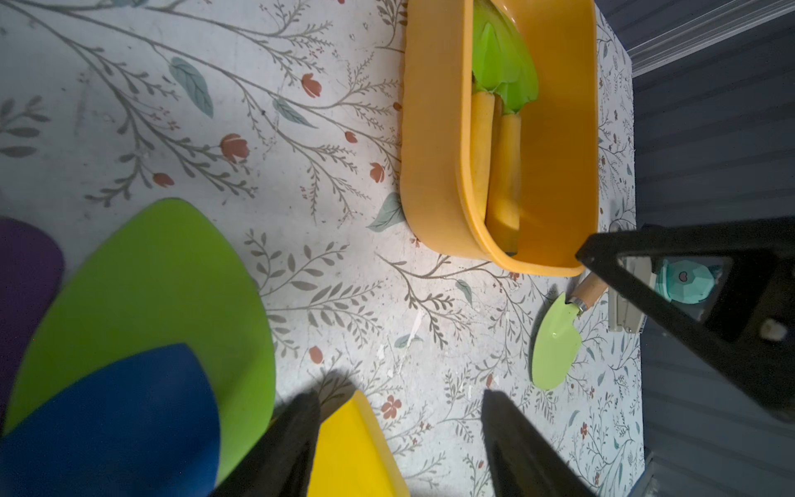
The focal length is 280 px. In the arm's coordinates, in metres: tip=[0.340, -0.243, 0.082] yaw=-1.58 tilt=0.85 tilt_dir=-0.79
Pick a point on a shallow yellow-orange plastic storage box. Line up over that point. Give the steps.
Shallow yellow-orange plastic storage box: pixel (556, 25)
Where the gripper would land: (318, 360)
Offset right in the picture ≈ 0.189 m
Offset up in the picture ≈ 0.246 m
Picture right, in the arm's axes = (cos(yaw), sin(yaw)) = (cos(-1.58), sin(-1.58)) = (-0.009, -1.000)
Picture up, in the arm's axes = (-sin(yaw), cos(yaw)) = (1.000, -0.009)
Move = offset right * picture right + offset up * picture up = 0.189 * (-0.009, -1.000) + 0.246 * (1.000, -0.009) = (0.244, -0.191) m
Goal = tip + move = (0.340, -0.243) + (0.244, -0.191) = (0.584, -0.434) m
Distance to move = sqrt(0.244^2 + (-0.191)^2) = 0.310 m
Lined up before the move (within 0.02 m)? 0.310 >= 0.02, so no
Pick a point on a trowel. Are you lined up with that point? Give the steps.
Trowel: pixel (559, 340)
Where the gripper would land: (318, 360)
Offset right in the picture ≈ 0.261 m
Offset up in the picture ≈ -0.023 m, ignoring height (the point only appears above the landing spot because of the viewpoint)
Picture right, in the arm's axes = (cos(yaw), sin(yaw)) = (cos(-1.58), sin(-1.58)) = (-0.009, -1.000)
Picture up, in the arm's axes = (-sin(yaw), cos(yaw)) = (1.000, -0.009)
Move = offset right * picture right + offset up * picture up = 0.261 * (-0.009, -1.000) + (-0.023) * (1.000, -0.009) = (-0.025, -0.261) m
Goal = tip + move = (0.340, -0.243) + (-0.025, -0.261) = (0.315, -0.504) m
Distance to move = sqrt((-0.025)^2 + (-0.261)^2) = 0.262 m
Lined up (within 0.02 m)? 0.262 >= 0.02, so no
